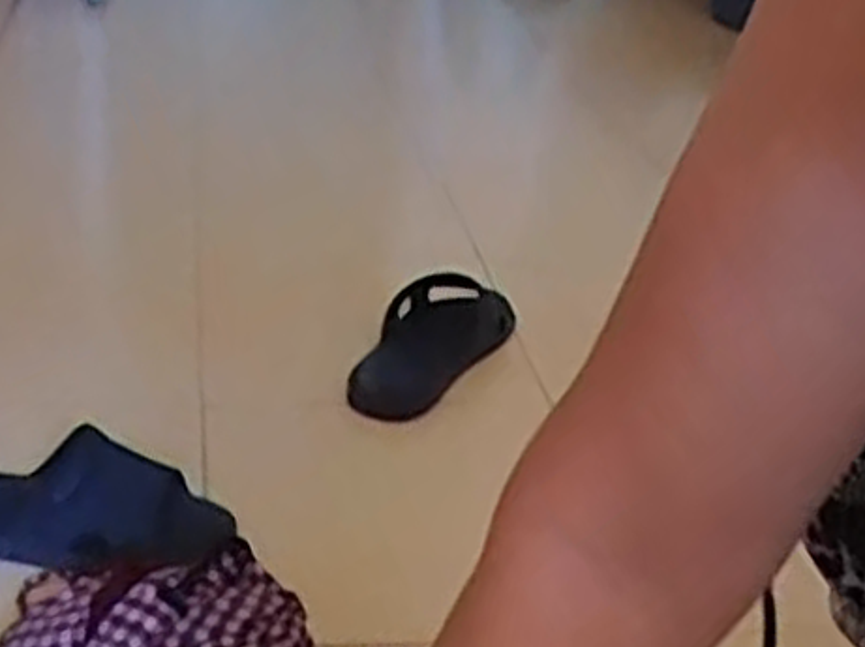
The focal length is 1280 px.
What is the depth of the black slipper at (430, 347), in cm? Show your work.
Opposite edges: (353, 410), (491, 288)
True size parallel to the image plane ≈ 16.3 cm
Size in pixels = √((491 − 353)² + (410 − 288)²) = 184 px
Distance = focal length × true size / size in pixels = 1280 × 16.3 / 184 = 113.4 cm
